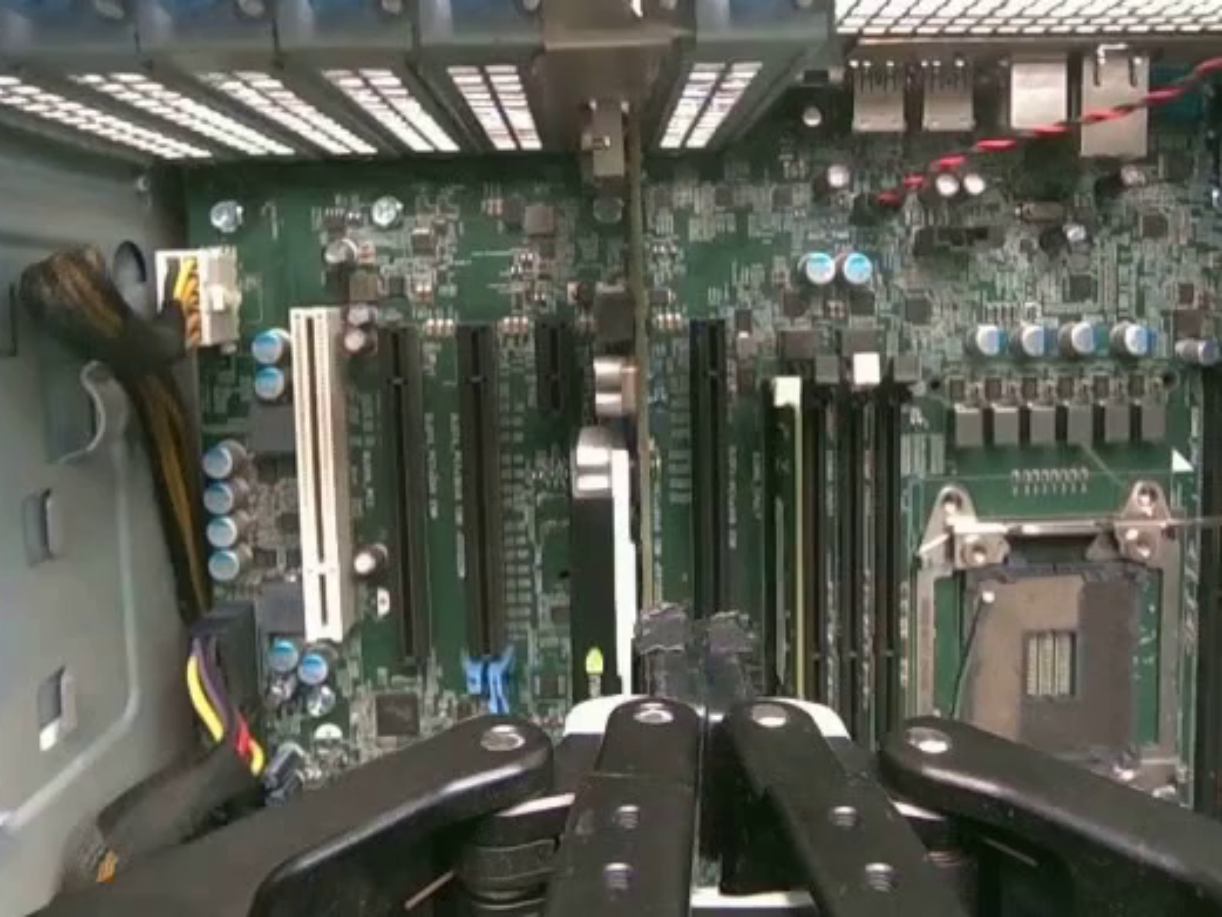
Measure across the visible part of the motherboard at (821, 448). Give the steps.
Real size ≈ 27.5 cm
Endpoints: (206, 463), (1209, 439)
Size in the image = sqrt((1209 - 206)^2 + (463 - 439)^2) = 1003 px
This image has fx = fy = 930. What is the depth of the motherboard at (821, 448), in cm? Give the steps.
Depth = focal length * real size / size in the image = 930 * 27.5 / 1003 = 25.5 cm
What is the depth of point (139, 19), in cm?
13.3
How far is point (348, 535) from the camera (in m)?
0.246
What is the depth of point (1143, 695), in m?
0.262
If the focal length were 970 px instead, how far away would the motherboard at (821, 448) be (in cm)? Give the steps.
Depth = focal length * real size / size in the image = 970 * 27.5 / 1003 = 26.6 cm
